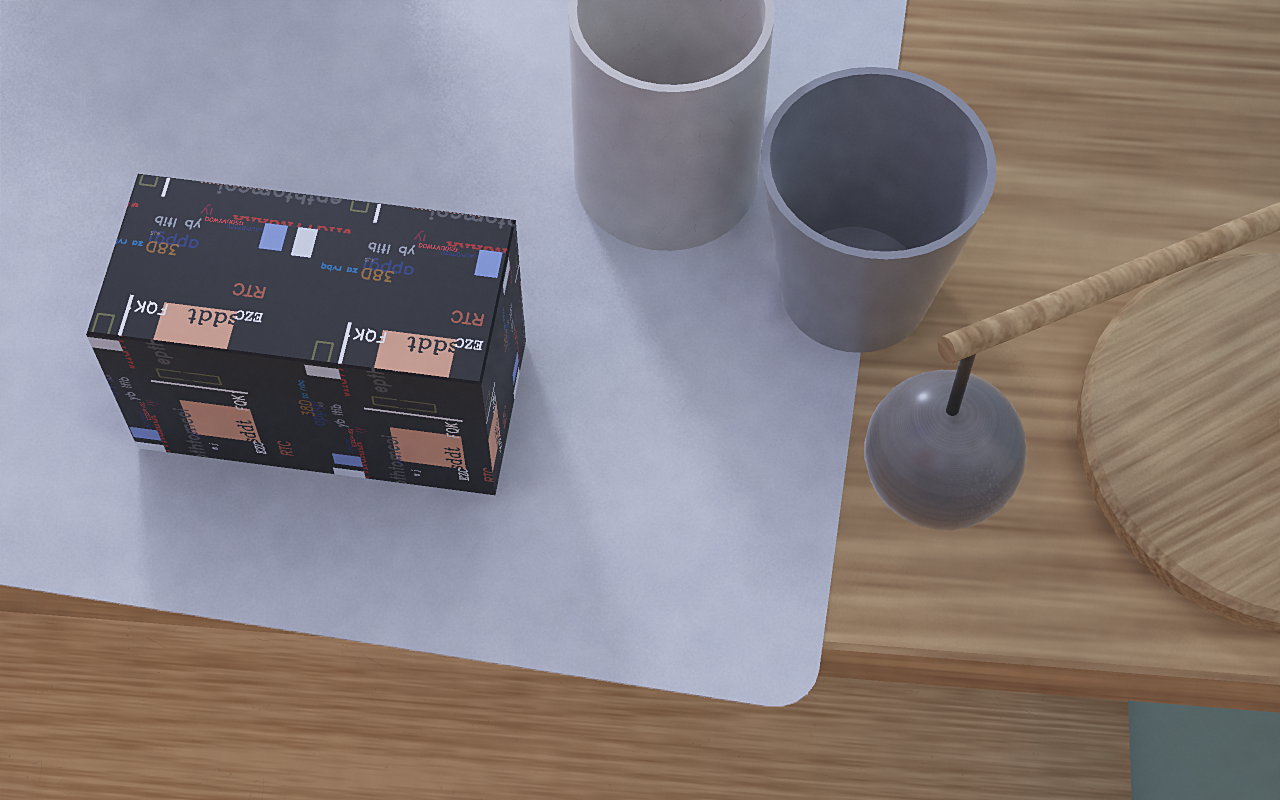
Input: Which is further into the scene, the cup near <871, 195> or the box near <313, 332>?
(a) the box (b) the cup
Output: b
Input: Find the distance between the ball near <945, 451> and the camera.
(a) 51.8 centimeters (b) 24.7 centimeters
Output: a
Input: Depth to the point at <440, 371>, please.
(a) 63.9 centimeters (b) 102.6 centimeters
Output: a
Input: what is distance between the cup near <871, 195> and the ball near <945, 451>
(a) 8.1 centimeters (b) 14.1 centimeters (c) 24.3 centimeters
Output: c
